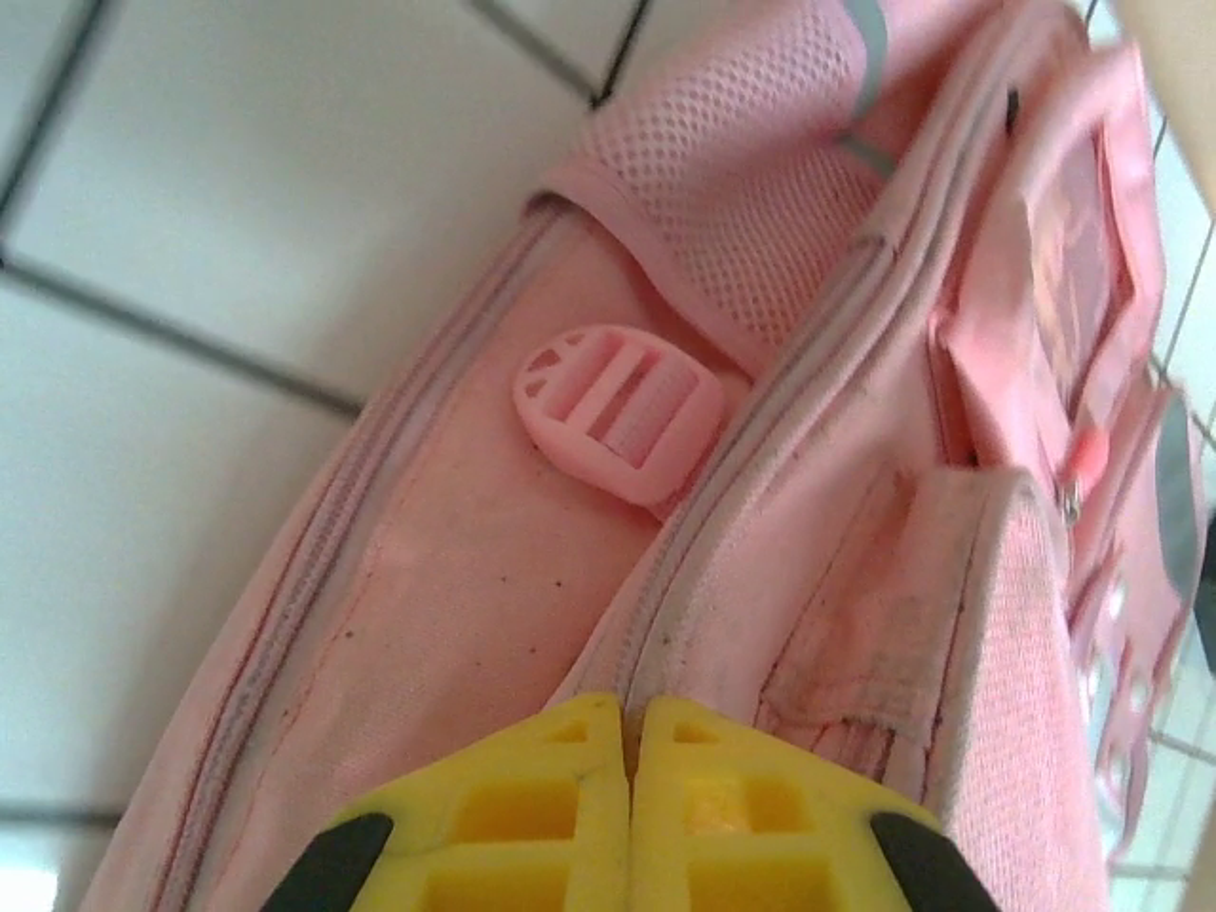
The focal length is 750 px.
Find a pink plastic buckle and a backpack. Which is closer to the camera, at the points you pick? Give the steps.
Pink plastic buckle: at (618, 407), depth ≈ 16.4 cm
Backpack: at (880, 280), depth ≈ 14.3 cm
Comparison: 14.3 < 16.4
Closer: backpack
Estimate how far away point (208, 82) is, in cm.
14.8
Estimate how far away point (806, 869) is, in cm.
5.8
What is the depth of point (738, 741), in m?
0.077
